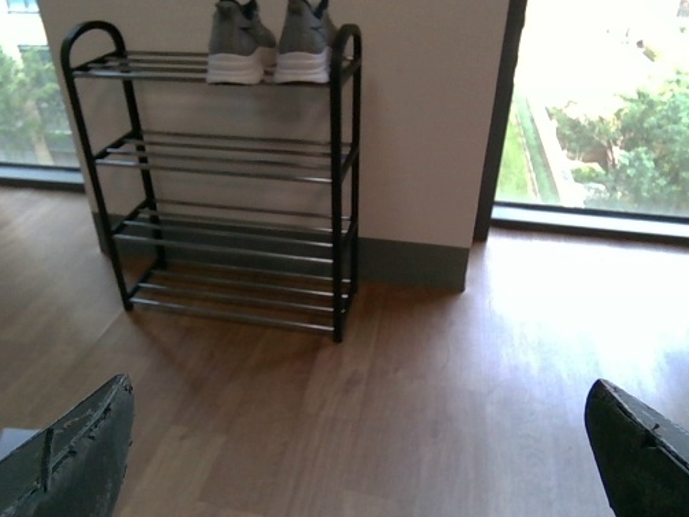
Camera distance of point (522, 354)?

103.0 cm

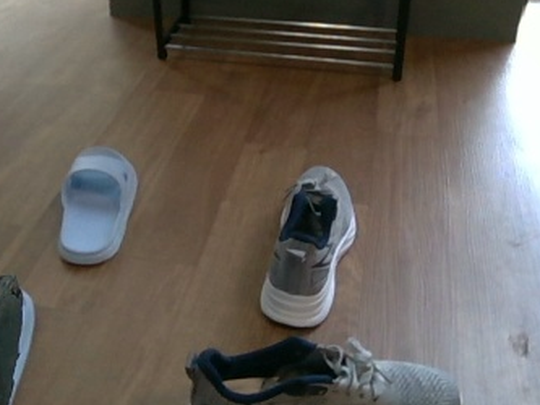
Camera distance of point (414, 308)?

79.8 cm

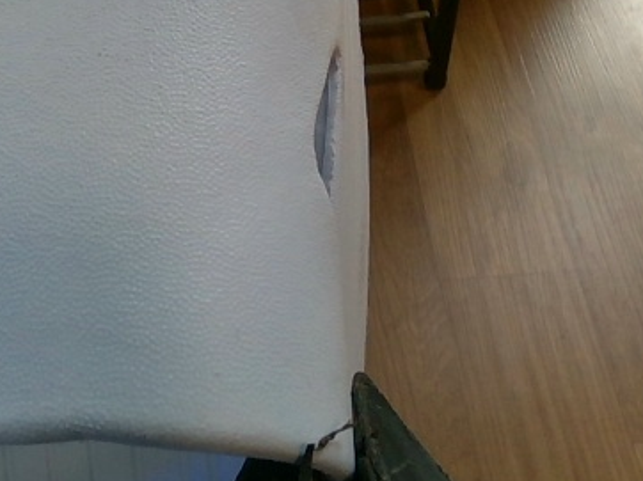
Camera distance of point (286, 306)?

7.9 cm

